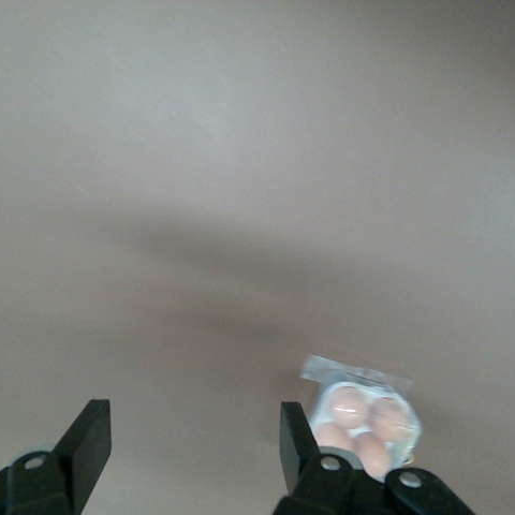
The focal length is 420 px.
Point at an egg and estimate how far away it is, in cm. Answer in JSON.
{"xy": [348, 399], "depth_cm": 44.4}
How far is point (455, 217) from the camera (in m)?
0.448
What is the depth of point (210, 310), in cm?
46.3
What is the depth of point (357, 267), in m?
0.457
